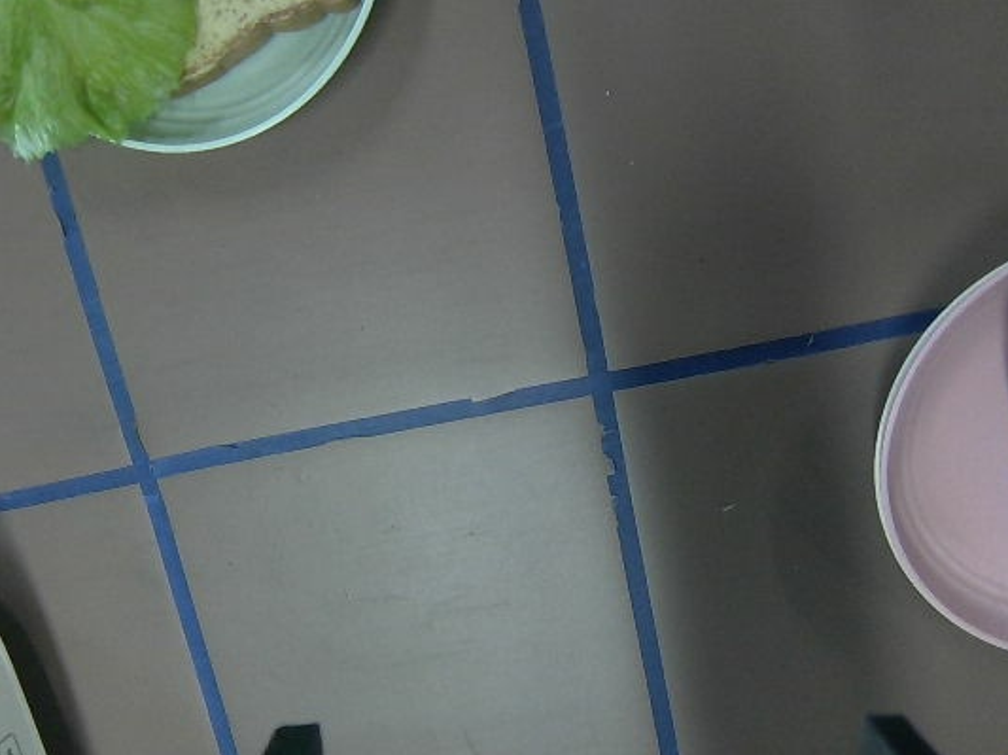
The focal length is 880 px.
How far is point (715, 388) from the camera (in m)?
0.427
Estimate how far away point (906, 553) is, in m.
0.407
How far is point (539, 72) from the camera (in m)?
0.401
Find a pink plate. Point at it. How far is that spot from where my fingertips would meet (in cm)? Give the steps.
Where the fingertips would meet: at (585, 740), depth ≈ 16.0 cm
Pink plate: at (973, 544), depth ≈ 42.3 cm
Forward = object depth − fingertip depth = 42.3 − 16.0 = 26.3 cm
Right of the fingertips ≈ 20.7 cm
Down from the fingertips ≈ 0.0 cm
Distance = √(forward² + right² + down²) = √(26.3² + 20.7² + 0.0²) = 33.5 cm
